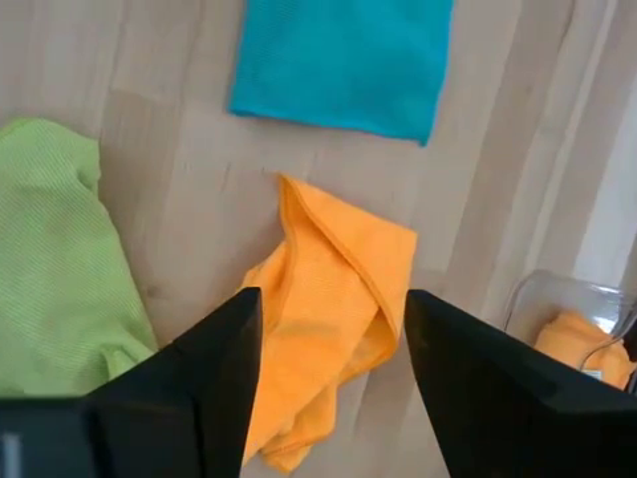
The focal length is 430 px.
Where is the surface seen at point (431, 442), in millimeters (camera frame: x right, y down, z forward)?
(106, 190, 404)

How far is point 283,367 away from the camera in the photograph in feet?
0.98

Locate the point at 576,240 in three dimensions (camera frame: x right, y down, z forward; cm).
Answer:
(24.5, 0.2, 41.7)

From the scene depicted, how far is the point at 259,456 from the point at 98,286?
0.623 ft

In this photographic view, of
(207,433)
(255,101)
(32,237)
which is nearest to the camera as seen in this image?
(207,433)

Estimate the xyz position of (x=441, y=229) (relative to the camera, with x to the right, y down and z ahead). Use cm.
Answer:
(10.1, -0.8, 36.2)

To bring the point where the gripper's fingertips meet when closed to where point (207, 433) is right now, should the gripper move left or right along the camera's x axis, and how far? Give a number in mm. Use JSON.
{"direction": "left", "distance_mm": 22}

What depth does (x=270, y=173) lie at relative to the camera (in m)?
0.30

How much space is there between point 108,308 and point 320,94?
199 mm

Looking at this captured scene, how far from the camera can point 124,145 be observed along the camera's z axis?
0.27 metres

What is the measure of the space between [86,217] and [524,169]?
0.34 m

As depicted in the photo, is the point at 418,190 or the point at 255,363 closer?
the point at 255,363

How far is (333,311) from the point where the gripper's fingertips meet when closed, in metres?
0.19

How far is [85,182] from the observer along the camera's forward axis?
0.24 m

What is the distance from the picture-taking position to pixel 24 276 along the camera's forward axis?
0.23 meters

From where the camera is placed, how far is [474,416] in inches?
2.89

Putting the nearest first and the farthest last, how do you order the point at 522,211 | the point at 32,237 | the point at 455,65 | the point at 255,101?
the point at 32,237 < the point at 255,101 < the point at 455,65 < the point at 522,211

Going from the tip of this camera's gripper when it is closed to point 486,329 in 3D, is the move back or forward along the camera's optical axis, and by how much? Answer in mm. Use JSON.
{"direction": "back", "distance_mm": 29}

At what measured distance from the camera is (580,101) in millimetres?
386

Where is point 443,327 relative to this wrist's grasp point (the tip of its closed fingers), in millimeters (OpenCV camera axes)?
(18, -2, -26)

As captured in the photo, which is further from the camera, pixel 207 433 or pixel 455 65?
pixel 455 65

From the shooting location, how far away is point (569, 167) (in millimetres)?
396

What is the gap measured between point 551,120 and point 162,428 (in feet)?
1.37

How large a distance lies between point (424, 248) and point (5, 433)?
34.5 centimetres

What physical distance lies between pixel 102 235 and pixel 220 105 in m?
0.11

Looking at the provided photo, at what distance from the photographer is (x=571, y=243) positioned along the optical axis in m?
0.41
